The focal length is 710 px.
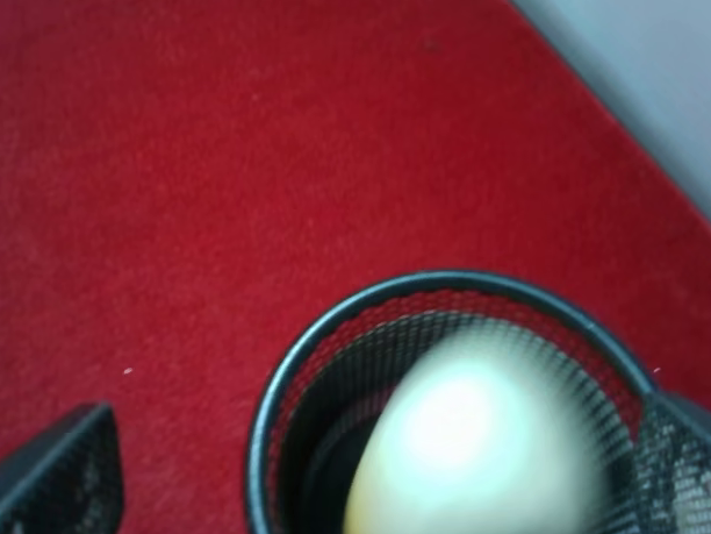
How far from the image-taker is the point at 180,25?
323 millimetres

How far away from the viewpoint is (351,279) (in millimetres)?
266

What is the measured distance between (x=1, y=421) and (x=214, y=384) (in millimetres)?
71

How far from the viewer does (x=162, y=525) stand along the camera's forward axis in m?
0.227

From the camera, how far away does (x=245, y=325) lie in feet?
0.845

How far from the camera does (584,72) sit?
0.327 m

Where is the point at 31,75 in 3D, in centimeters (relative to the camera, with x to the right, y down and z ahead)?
(-14.0, -8.3, 31.0)

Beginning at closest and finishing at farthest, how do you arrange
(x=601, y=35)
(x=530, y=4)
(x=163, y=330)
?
(x=163, y=330), (x=601, y=35), (x=530, y=4)

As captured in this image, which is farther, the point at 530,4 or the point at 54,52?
the point at 530,4

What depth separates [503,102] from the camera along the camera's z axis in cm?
30.4

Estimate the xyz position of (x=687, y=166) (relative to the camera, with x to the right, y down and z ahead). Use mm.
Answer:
(137, -41, 294)

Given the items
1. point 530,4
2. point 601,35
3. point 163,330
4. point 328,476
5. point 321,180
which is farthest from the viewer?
point 530,4

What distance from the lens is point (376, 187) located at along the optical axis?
28.4cm

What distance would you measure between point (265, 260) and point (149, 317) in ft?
0.154

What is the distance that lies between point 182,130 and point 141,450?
13.2cm

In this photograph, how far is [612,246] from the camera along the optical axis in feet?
0.894

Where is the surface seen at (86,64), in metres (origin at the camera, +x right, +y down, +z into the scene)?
(-0.117, -0.088, 0.313)

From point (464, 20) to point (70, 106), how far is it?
0.178 m

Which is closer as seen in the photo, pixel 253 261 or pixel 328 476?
pixel 328 476

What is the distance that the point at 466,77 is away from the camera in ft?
1.018

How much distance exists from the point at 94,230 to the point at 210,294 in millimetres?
54

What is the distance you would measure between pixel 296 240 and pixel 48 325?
0.310 feet

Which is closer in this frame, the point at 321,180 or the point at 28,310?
the point at 28,310
